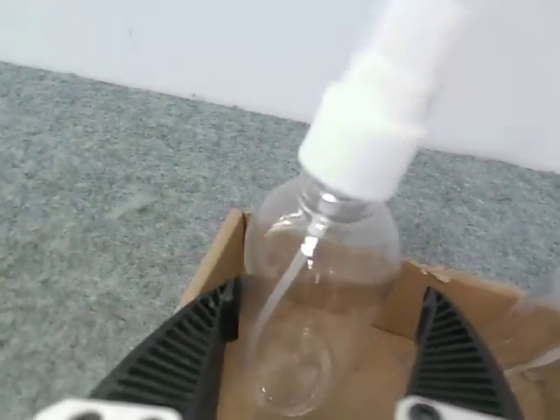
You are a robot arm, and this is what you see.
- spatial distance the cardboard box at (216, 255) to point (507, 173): 9.2 inches
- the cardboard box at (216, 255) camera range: 5.8 inches
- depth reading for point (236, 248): 6.4 inches
